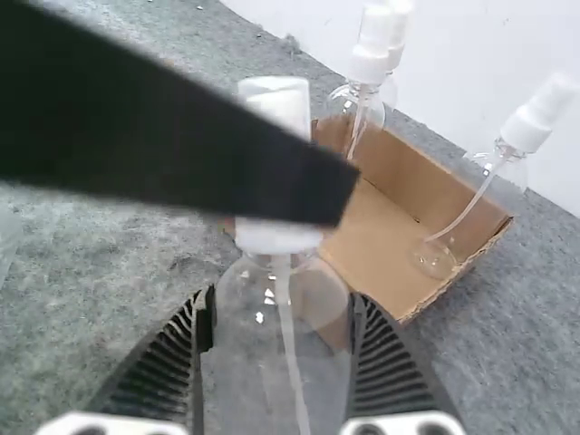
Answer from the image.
Question: So how far away from us is the bottle at (x=272, y=309) in this picture?
Answer: 11.6 cm

Question: How much extra depth does point (x=410, y=82) have over point (x=526, y=79)?
Answer: 10.3 cm

Question: Between point (x=16, y=232) and point (x=43, y=372), which is at greater depth?
Answer: Point (x=16, y=232)

Question: Who is nearer to the camera, point (x=189, y=33) or point (x=72, y=336)?
Answer: Point (x=72, y=336)

